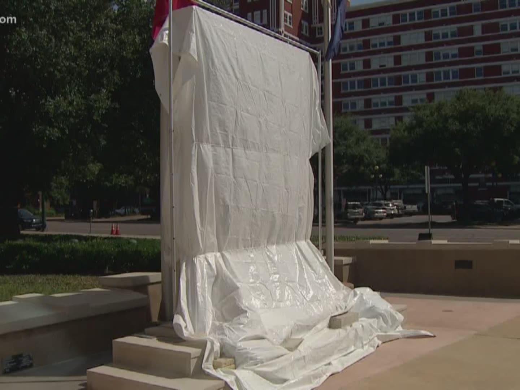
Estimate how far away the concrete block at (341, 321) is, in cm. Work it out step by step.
Endpoints: (328, 325), (358, 315)
True size ≈ 39.7 cm
Size in the image = √((358 − 328)² + (325 − 315)²) = 32 px
Focal length ≈ 600 px
Distance from the camera = focal length × true size / size in the image = 600 × 39.7 / 32 = 744.4 cm
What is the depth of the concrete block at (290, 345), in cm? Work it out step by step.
Endpoints: (281, 343), (301, 343)
True size ≈ 21.7 cm
Size in the image = 301 − 281 = 20 px
Distance from the camera = focal length × true size / size in the image = 600 × 21.7 / 20 = 651.0 cm
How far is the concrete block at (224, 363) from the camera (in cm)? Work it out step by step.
Endpoints: (213, 362), (235, 363)
True size ≈ 21.1 cm
Size in the image = √((235 − 213)² + (363 − 362)²) = 22 px
Distance from the camera = focal length × true size / size in the image = 600 × 21.1 / 22 = 575.5 cm
